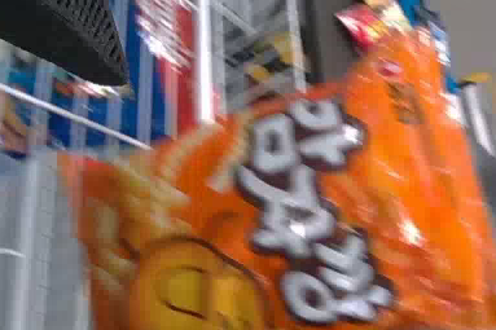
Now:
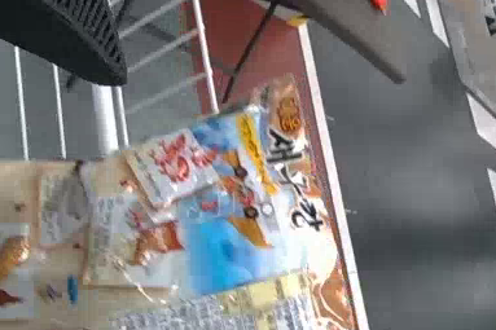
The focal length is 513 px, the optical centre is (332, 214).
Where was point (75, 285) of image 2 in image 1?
out of view
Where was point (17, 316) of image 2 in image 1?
out of view
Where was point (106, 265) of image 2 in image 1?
out of view
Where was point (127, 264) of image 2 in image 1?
out of view
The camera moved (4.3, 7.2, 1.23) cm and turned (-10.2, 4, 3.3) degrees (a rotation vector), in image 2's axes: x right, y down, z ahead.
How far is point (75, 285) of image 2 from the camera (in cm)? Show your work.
In image 1: out of view, so can't triangulate
Estimated depth ≈ 20.0 cm
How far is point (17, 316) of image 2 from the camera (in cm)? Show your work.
In image 1: out of view, so can't triangulate
Estimated depth ≈ 19.7 cm
